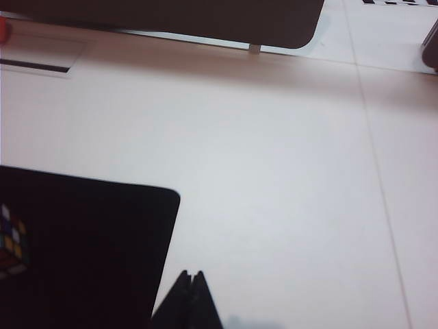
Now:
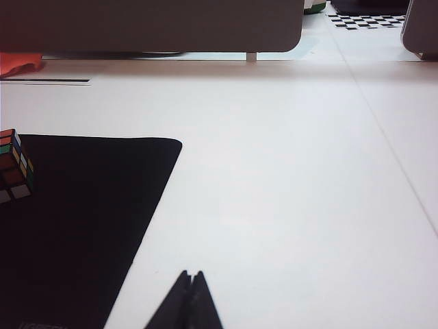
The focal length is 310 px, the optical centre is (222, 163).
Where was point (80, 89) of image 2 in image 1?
[59, 86]
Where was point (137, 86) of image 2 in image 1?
[126, 87]
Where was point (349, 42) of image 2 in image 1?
[363, 26]
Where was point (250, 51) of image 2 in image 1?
[255, 43]
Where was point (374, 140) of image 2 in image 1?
[373, 204]
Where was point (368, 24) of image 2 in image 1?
out of view
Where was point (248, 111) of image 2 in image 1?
[250, 145]
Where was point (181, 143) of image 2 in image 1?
[178, 196]
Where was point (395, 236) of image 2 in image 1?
out of view
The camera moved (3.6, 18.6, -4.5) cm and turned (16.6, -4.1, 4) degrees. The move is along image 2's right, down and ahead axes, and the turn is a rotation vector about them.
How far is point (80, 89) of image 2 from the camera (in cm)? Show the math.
Same point in image 1: (59, 86)
Lens distortion: small
With the camera's turn undone = (59, 86) rotated by (-16.6, 4.1, -4) degrees = (88, 188)
Shift in y = 188 - 89 = 99 px
Pixels from centre = 188 - 163 = 25 px
Depth = (focal length × move down - pixels from centre × move ahead) / shift = (310 × 18.6 - 25 × (-4.5)) / 99 = (5766 - (-112.5)) / 99 = 5878.5 / 99 = 59.4 cm
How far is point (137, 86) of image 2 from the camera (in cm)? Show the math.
Same point in image 1: (126, 87)
Lens distortion: small
With the camera's turn undone = (126, 87) rotated by (-16.6, 4.1, -4) degrees = (150, 185)
Shift in y = 185 - 86 = 99 px
Pixels from centre = 185 - 163 = 22 px
Depth = (focal length × move down - pixels from centre × move ahead) / shift = (310 × 18.6 - 22 × (-4.5)) / 99 = (5766 - (-99)) / 99 = 5865 / 99 = 59.2 cm
